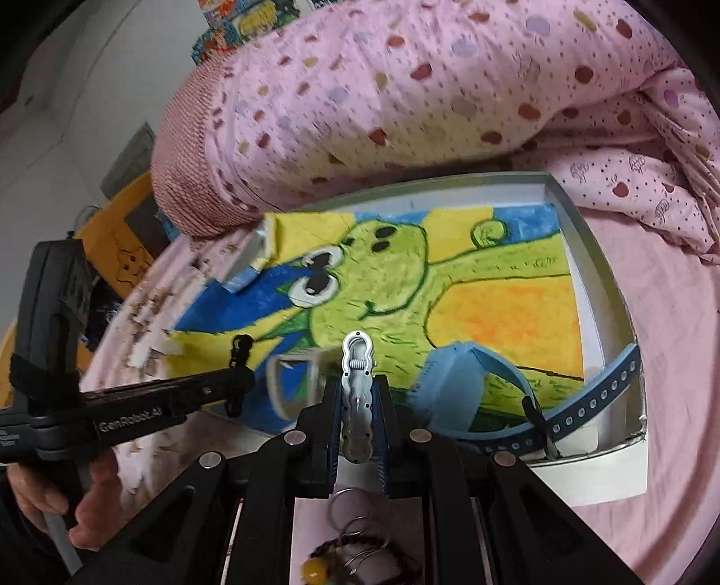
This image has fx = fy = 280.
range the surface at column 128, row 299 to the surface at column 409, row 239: 52 centimeters.
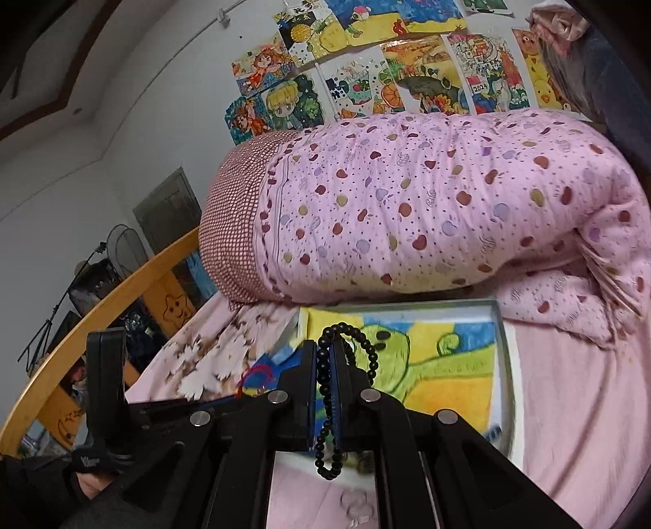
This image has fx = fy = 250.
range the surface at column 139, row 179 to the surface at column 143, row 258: 74 centimeters.
